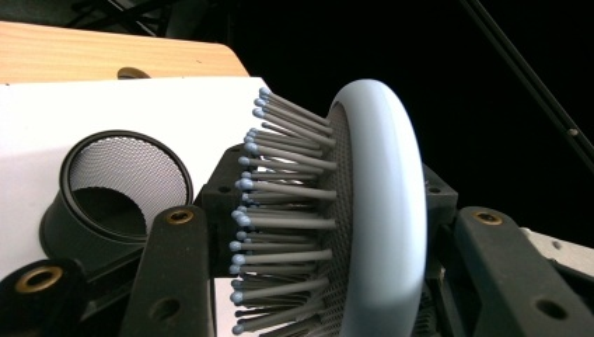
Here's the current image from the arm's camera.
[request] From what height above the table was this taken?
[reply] 30.9 cm
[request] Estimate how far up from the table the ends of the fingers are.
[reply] 24.6 cm
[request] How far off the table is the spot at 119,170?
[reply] 4.8 cm
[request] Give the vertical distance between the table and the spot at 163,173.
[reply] 7.8 cm
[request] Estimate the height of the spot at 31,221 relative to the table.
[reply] 0.0 cm
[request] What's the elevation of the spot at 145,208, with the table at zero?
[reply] 1.7 cm
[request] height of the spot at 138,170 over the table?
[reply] 5.9 cm
